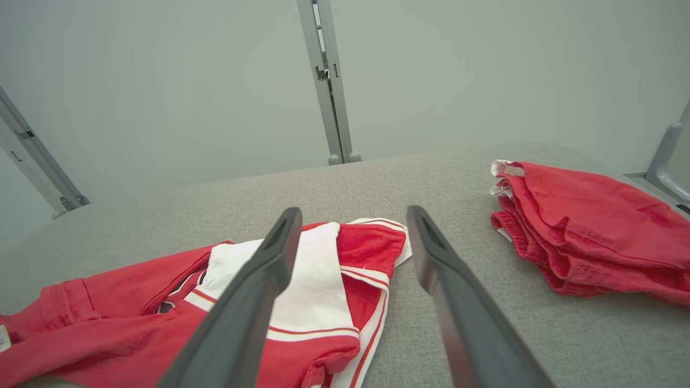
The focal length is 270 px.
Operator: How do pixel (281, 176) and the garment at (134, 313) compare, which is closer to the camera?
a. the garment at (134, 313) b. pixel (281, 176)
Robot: a
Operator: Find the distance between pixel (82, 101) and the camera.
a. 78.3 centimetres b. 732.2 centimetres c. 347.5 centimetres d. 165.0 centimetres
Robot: a
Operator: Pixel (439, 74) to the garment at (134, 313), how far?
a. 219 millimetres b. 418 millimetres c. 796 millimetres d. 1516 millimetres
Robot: c
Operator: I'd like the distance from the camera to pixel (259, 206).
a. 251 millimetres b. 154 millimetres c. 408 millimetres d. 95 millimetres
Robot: c
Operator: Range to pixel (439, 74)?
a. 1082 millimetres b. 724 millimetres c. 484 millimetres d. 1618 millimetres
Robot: b
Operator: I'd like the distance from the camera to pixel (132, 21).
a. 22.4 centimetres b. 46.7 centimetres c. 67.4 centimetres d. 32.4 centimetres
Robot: c
